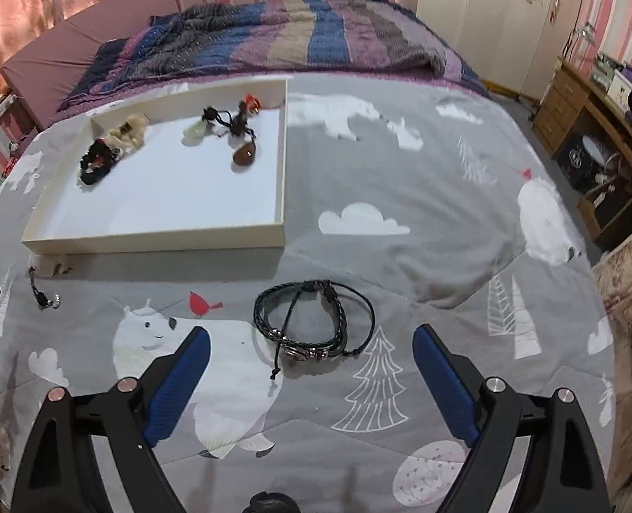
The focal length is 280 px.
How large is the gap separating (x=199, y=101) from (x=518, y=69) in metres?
2.84

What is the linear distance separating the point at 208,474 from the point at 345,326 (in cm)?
15.4

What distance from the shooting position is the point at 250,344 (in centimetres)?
19.6

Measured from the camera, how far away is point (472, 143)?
0.31 metres

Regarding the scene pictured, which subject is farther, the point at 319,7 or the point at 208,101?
the point at 319,7

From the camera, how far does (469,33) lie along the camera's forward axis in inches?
58.67

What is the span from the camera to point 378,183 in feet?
0.89

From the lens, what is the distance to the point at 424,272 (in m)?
0.23

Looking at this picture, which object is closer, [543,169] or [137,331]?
[137,331]

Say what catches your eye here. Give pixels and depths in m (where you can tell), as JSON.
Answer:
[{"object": "black braided bracelet", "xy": [311, 325]}, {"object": "white tray", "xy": [154, 241], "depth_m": 0.212}, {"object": "striped quilt", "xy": [286, 40], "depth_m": 0.962}, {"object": "wooden desk", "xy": [583, 100]}, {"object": "silver bead", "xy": [56, 301]}]

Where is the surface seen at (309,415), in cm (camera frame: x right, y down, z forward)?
(-0.4, 11.0, 17.3)

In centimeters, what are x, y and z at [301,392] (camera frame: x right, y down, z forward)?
(-0.9, 9.6, 18.1)

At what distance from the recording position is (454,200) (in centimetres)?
26.2

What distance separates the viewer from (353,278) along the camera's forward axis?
0.731 feet

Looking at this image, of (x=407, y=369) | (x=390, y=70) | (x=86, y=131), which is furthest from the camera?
(x=390, y=70)

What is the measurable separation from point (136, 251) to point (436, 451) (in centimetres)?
30.5

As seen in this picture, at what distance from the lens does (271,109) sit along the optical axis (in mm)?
330

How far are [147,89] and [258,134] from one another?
41.62 inches
